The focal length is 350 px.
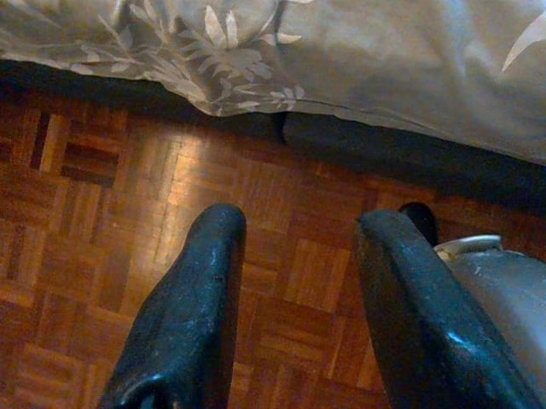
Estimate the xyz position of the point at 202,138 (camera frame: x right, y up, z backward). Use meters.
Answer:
(-0.145, 0.136, -0.716)

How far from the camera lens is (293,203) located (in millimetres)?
689

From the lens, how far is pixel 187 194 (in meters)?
0.722

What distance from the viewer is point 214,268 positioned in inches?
2.65

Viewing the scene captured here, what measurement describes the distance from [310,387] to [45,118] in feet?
2.693

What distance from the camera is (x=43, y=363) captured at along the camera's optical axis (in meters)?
0.779

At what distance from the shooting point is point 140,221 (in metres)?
0.739

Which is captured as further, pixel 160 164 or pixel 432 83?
pixel 160 164

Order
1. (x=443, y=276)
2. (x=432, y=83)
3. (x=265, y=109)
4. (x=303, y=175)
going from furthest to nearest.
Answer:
(x=303, y=175) > (x=265, y=109) > (x=432, y=83) > (x=443, y=276)

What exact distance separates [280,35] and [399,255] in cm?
24.2

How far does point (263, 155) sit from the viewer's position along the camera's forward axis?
696 millimetres

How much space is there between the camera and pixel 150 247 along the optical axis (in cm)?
73.7

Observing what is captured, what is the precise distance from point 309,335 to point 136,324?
68.5 cm

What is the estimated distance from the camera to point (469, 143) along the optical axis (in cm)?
34.1

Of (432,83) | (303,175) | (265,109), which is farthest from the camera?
(303,175)

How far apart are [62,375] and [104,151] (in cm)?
51.7

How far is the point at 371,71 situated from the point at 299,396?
0.658m

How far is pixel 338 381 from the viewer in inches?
27.16

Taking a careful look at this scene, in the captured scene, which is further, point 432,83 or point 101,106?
point 101,106

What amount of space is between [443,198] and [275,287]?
1.208 ft

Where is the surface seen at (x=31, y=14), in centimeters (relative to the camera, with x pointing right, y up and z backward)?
(-22.4, 17.6, -31.8)

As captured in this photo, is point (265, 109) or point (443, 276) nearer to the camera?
point (443, 276)

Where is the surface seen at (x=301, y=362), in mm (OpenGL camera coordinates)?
(59, -323, -696)
